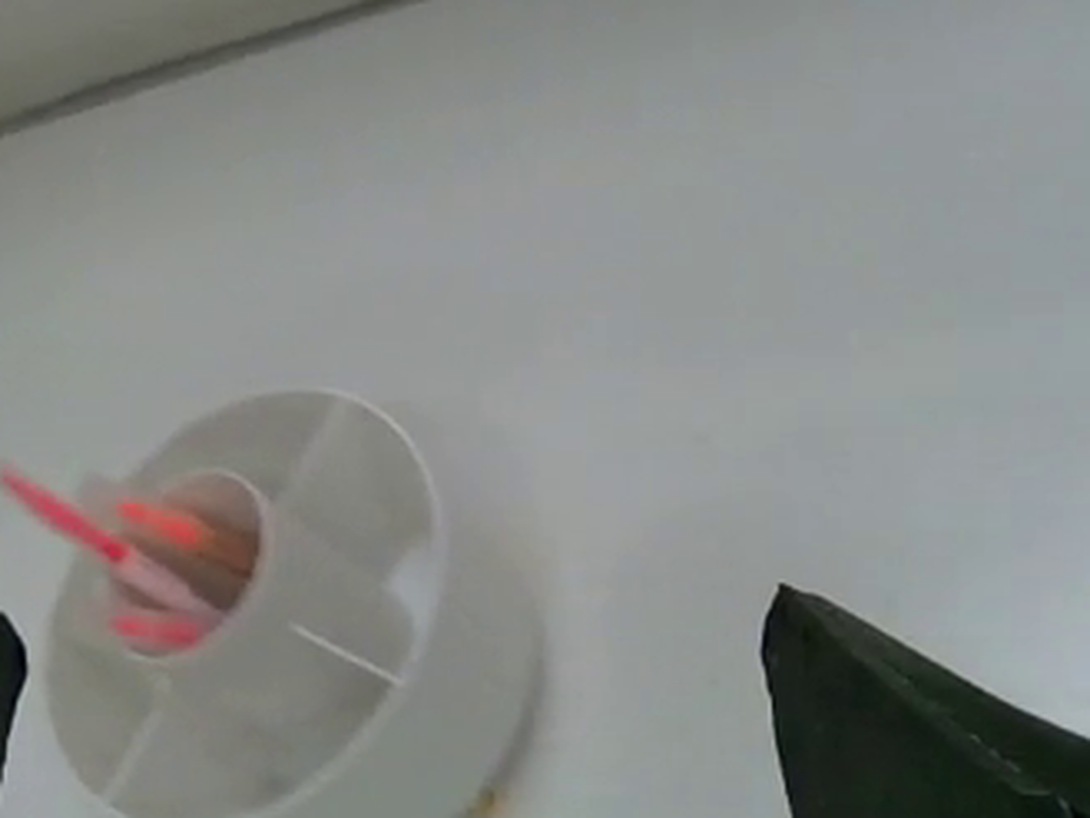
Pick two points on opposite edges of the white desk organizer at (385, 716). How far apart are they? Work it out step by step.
Physical size ≈ 13.7 cm
Edge pixels: (97, 796), (461, 514)
Apparent size = √((461 − 97)² + (796 − 514)²) = 460 px
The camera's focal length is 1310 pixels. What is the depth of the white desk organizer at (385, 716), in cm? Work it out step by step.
Depth = focal length × physical size / apparent size = 1310 × 13.7 / 460 = 39.0 cm
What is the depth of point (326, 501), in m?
0.415
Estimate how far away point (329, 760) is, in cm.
41.1
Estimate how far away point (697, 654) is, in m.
0.423
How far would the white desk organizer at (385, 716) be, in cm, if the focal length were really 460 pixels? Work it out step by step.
Depth = focal length × physical size / apparent size = 460 × 13.7 / 460 = 13.7 cm
